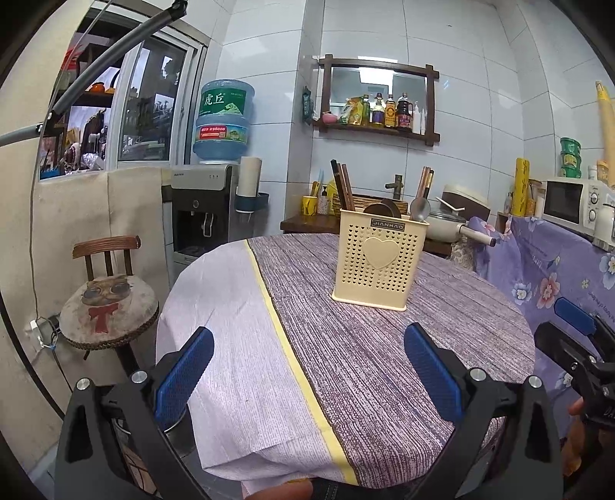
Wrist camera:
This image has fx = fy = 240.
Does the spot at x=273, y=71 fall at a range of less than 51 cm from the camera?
no
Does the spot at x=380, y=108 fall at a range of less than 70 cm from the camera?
no
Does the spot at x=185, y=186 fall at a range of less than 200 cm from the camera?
yes
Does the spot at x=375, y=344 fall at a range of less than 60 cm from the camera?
yes
